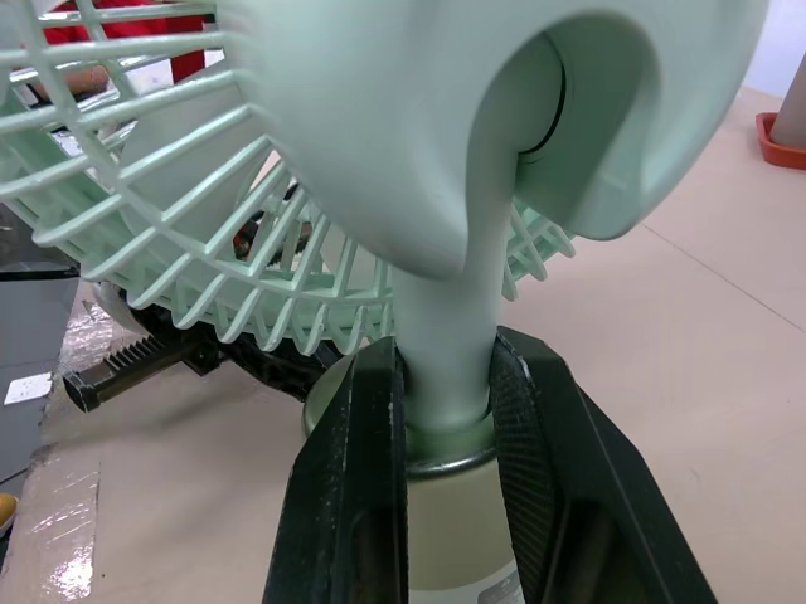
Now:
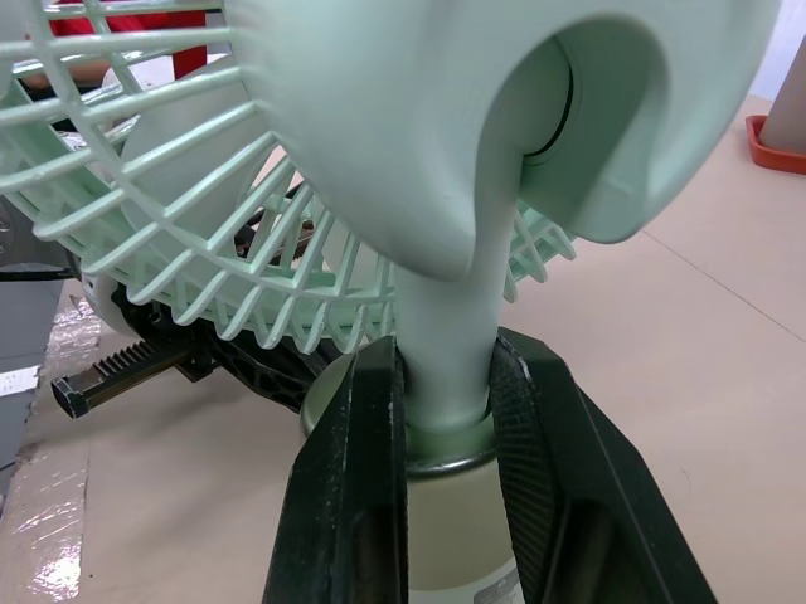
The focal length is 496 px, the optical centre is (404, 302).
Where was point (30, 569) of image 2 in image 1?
[44, 569]
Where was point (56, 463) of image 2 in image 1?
[68, 465]
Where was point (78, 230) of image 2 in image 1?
[78, 236]
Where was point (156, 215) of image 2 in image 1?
[154, 220]
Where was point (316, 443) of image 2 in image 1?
on the gripper
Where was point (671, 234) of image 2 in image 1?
[679, 234]
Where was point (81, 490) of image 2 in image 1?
[93, 491]
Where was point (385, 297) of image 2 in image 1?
[384, 298]
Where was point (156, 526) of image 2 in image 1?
[166, 527]
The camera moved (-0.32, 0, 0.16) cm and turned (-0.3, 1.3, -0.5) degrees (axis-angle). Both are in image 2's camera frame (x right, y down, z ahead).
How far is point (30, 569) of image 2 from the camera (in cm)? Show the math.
Same point in image 1: (44, 569)
Lens distortion: small
Without the rotation = (44, 569) rotated by (0.3, -1.3, 0.5) degrees = (25, 567)
Shift in x = 25 − 30 = -5 px, too small to triangulate
Depth ≈ 17.5 cm
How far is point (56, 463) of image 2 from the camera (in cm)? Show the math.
Same point in image 1: (68, 465)
Lens distortion: small
Without the rotation = (68, 465) rotated by (0.3, -1.3, 0.5) degrees = (50, 462)
Shift in x = 50 − 56 = -6 px, too small to triangulate
Depth ≈ 20.7 cm
